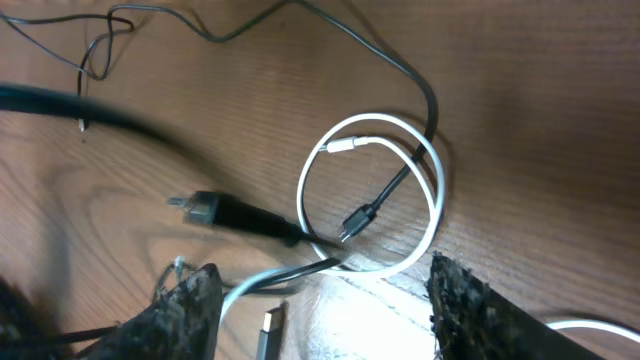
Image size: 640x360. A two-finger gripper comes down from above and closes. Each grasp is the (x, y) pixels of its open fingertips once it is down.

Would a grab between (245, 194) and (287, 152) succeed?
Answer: No

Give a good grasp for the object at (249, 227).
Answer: [[224, 239], [264, 188]]

